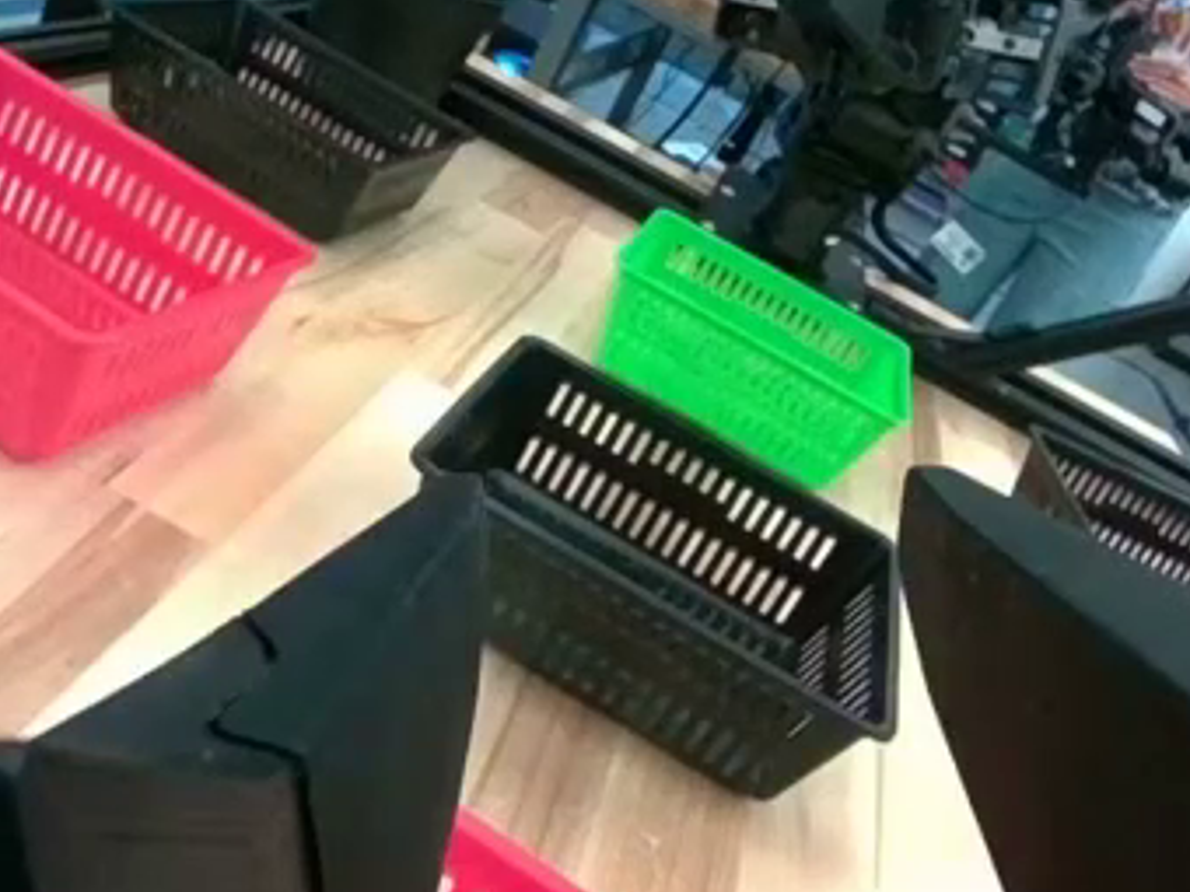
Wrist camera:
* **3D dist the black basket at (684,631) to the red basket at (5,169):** 29.7 centimeters
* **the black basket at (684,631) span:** 16.5 centimeters
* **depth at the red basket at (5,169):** 41.8 centimeters
